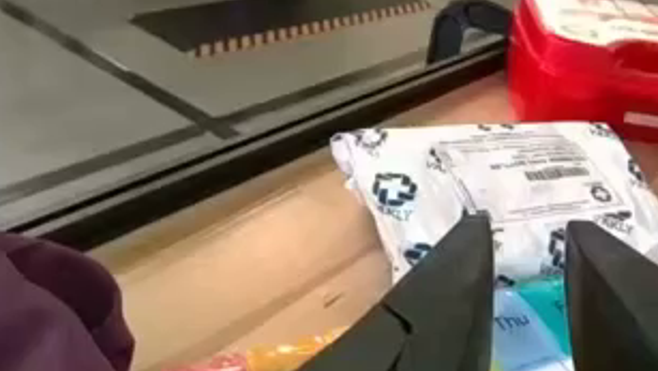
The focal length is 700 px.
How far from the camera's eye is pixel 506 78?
60.3 centimetres

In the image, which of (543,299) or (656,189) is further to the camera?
(656,189)

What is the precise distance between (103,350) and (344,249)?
14.7 centimetres

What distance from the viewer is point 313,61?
9.457ft

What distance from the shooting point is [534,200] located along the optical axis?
1.209 feet

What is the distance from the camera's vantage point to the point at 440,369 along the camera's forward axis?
0.203 ft

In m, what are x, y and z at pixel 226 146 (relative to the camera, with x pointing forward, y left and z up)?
(0.440, 0.059, 0.024)

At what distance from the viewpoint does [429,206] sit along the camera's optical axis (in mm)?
353

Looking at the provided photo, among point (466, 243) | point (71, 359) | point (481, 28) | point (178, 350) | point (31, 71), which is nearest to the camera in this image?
point (466, 243)

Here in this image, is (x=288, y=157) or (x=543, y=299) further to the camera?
(x=288, y=157)

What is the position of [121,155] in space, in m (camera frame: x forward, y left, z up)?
(2.142, 0.575, 0.092)

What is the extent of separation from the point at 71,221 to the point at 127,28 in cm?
278.2

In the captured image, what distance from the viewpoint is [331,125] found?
484 mm

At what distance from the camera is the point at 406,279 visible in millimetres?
82

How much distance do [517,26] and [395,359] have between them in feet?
1.813

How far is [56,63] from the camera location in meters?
2.636

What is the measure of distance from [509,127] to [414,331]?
14.38 inches

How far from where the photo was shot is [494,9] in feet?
2.137

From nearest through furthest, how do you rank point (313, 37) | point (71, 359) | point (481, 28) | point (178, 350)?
point (71, 359) → point (178, 350) → point (481, 28) → point (313, 37)

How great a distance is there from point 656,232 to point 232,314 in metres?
0.230

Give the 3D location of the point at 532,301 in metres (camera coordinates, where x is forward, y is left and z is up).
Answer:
(0.323, -0.097, -0.055)

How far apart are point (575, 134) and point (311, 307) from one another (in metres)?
0.199

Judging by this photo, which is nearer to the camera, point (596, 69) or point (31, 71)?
point (596, 69)
